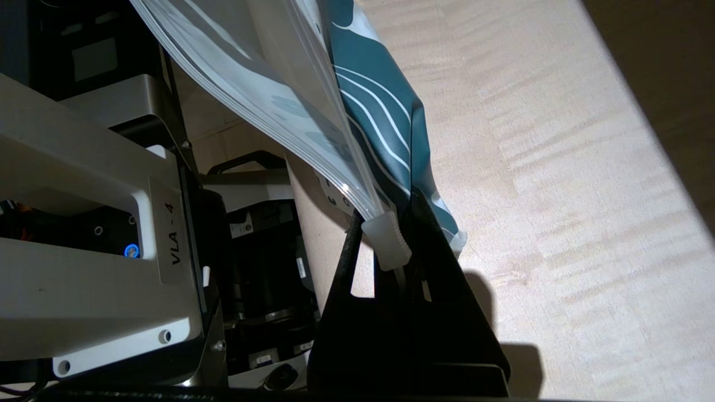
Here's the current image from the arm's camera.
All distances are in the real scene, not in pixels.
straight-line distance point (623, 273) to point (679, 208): 4.5 centimetres
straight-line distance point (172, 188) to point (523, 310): 32.0 centimetres
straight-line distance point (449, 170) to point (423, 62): 7.5 centimetres
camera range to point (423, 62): 23.1 centimetres
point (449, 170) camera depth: 20.9 centimetres
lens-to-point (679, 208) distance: 18.1 centimetres
